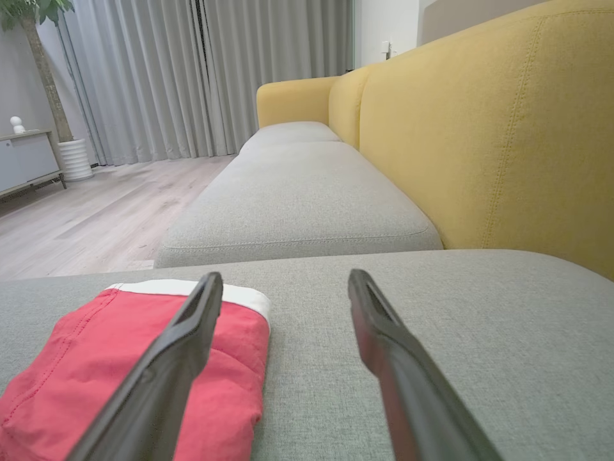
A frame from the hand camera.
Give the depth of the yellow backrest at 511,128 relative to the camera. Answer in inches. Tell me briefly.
The yellow backrest at 511,128 appears at a camera distance of 19 inches.
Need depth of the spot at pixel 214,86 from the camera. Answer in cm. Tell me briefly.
Measured from the camera, the spot at pixel 214,86 is 338 centimetres away.
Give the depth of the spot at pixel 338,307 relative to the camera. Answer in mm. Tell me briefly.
The spot at pixel 338,307 lies at roughly 308 millimetres from the camera.
